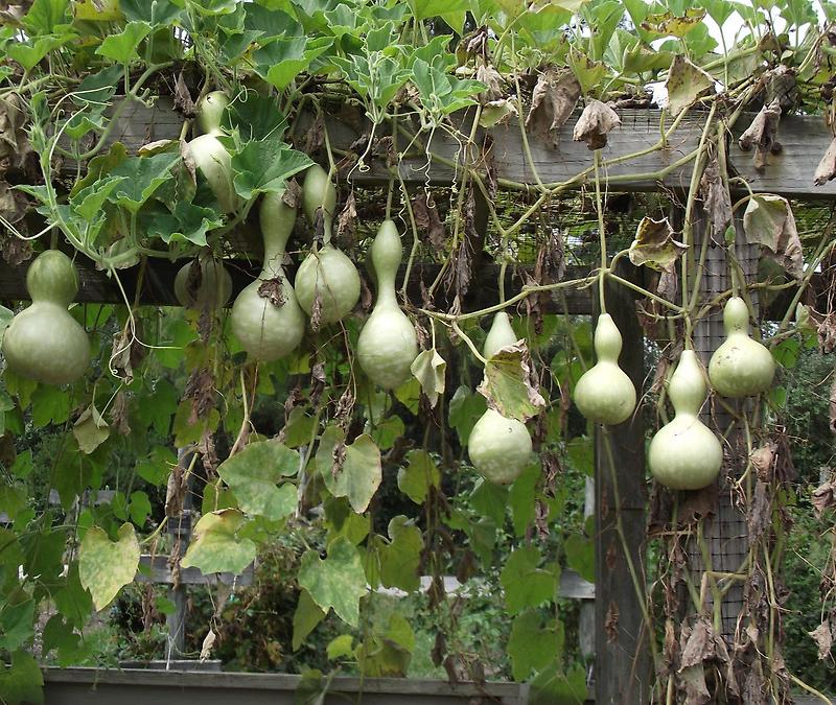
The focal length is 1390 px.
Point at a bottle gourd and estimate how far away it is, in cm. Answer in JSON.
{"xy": [387, 319], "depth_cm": 238.2}
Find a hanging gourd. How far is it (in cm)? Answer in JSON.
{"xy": [496, 429], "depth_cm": 231.5}
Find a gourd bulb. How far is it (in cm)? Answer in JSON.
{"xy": [257, 308], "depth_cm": 235.8}
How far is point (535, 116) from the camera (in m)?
2.47
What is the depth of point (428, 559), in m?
3.51
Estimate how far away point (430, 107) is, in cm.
232.9
